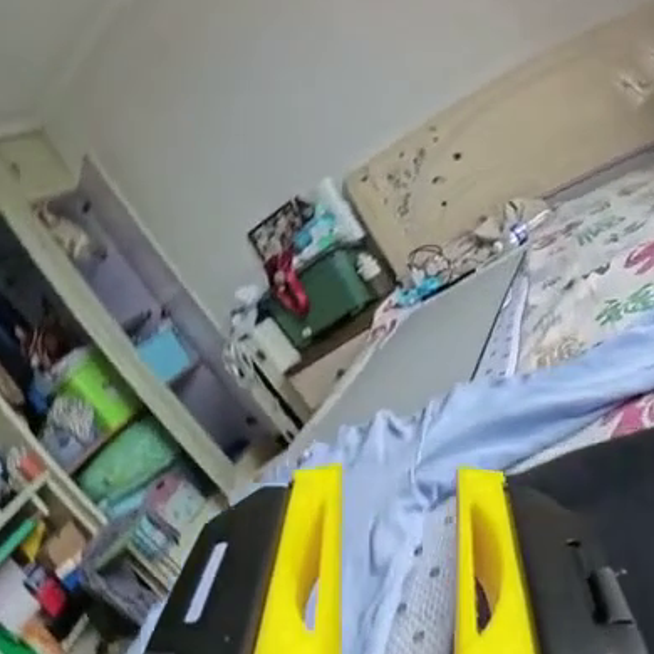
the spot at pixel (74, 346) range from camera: 3.71 m
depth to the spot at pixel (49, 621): 2.55 m
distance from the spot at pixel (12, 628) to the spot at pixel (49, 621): 0.29 m
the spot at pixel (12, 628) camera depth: 2.31 m
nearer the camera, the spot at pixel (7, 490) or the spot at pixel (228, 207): the spot at pixel (7, 490)
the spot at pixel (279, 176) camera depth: 3.44 m
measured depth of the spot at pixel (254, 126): 3.39 m
